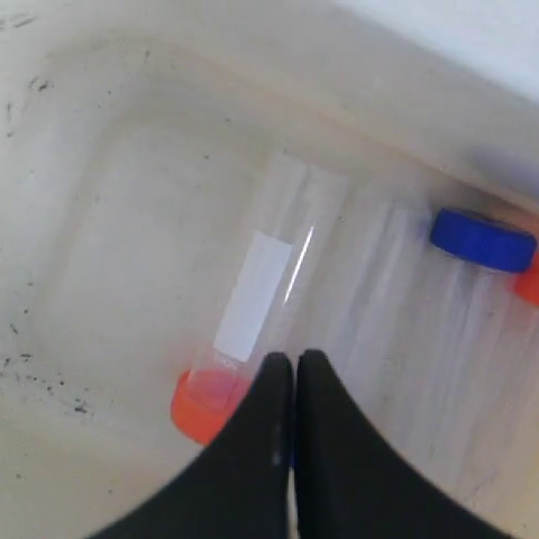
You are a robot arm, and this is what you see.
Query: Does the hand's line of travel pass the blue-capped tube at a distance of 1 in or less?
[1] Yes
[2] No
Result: [2]
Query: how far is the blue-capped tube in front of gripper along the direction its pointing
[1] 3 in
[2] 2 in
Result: [1]
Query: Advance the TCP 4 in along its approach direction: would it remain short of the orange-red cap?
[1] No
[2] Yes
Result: [1]
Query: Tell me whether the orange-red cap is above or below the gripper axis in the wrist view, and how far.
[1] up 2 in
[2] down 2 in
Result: [2]
